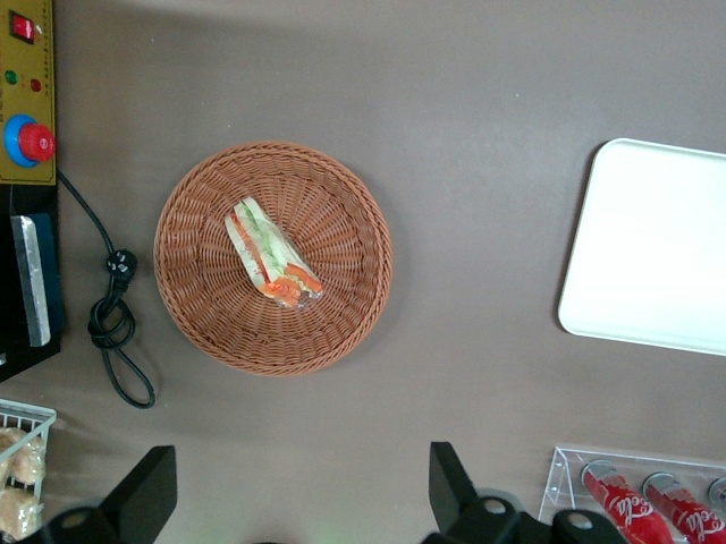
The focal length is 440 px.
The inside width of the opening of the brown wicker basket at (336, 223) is 27.5 centimeters.
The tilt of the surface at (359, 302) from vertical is 37°.
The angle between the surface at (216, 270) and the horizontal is 2°.
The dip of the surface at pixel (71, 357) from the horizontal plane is 0°.
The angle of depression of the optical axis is 80°.
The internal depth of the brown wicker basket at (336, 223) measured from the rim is 4.4 centimeters.
